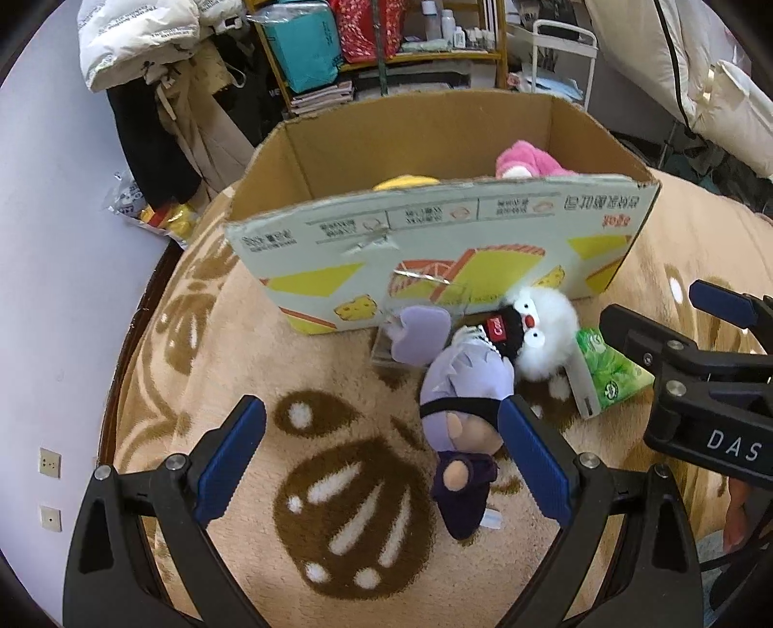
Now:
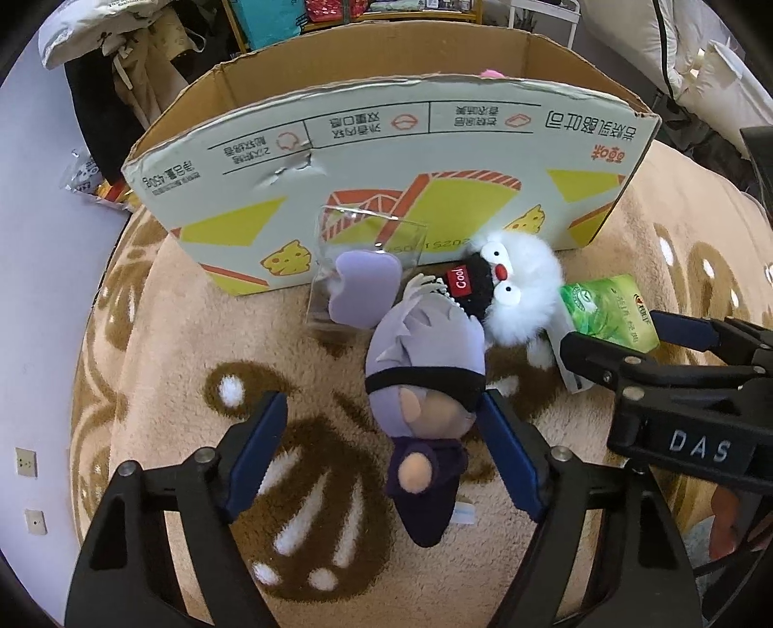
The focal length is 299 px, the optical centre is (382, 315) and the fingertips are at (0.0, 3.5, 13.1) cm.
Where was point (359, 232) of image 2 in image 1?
[417, 289]
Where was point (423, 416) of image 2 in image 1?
[464, 435]
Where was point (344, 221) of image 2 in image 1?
[407, 282]
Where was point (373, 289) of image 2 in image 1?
[428, 336]
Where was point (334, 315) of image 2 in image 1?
[395, 356]
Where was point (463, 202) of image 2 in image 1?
[500, 266]
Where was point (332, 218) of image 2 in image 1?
[398, 279]
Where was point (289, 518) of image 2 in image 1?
[345, 522]
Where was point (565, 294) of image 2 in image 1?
[580, 338]
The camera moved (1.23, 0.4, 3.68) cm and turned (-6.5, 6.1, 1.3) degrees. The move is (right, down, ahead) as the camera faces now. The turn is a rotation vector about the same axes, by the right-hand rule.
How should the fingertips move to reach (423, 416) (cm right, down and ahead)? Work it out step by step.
Match in image 1: (464, 435)
Lens distortion: too large to triangulate
Depth by eye ≈ 10.0 cm
Right of the camera ≈ 1.4 cm
Down from the camera ≈ 3.6 cm
Offset = (right, down, depth) - fingertips = (1.4, 3.6, 10.0) - (0.0, 3.5, 13.1) = (1.4, 0.1, -3.1) cm
Would closing now pinch that exact spot? maybe
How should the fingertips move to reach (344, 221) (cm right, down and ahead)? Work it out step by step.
Match in image 1: (407, 282)
Lens distortion: small
Corrected for the turn = (407, 282) rotated by (6.5, -6.1, -1.3) degrees = (374, 247)
Shift in x = 374 - 344 = 30 px
Pixels from centre = 374 - 382 = -8 px
Depth = (focal length × move right - pixels from centre × move ahead) / shift = (299 × 1.23 - (-8) × 3.68) / 30 = (367.77 - (-29.44)) / 30 = 397.21 / 30 = 13.2 cm
Right of the camera ≈ -1.7 cm
Down from the camera ≈ -4.3 cm
Offset = (right, down, depth) - fingertips = (-1.7, -4.3, 13.2) - (0.0, 3.5, 13.1) = (-1.7, -7.8, 0.1) cm
Would closing now pinch that exact spot? no
